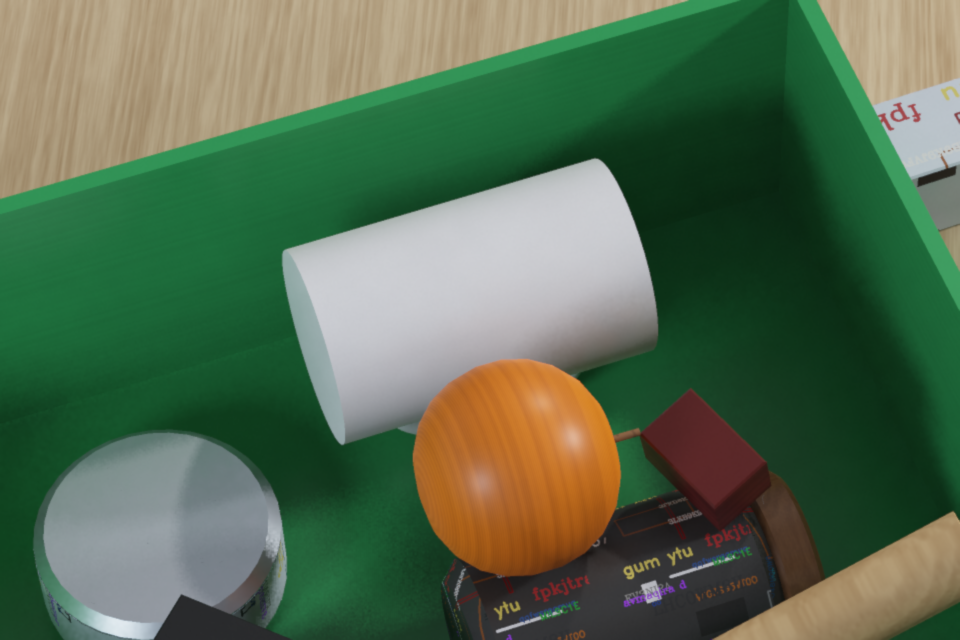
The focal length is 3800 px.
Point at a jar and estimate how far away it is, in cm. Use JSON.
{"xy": [648, 577], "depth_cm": 124.3}
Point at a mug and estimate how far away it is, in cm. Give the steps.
Position in the image: (469, 295)
Opposite edges: (304, 355), (644, 255)
Apparent span = sqrt((644 - 304)^2 + (355 - 255)^2) = 354 px
Physical span: about 12.5 cm
Depth = focal length * physical span / apparent span = 3800 * 12.5 / 354 = 134.2 cm
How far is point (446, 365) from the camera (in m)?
1.273
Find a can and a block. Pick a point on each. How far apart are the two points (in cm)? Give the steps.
Can: at (158, 536), depth: about 129.6 cm
Block: at (705, 459), depth: about 123.6 cm
Gap in the image plane: about 18.5 cm
Depth gap = 129.6 - 123.6 = 6.0 cm
Straight-line distance = sqrt(gap in the image plane^2 + depth gap^2) = sqrt(18.5^2 + 6.0^2) = 19.4 cm
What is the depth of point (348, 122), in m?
1.299
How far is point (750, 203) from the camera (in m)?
1.415
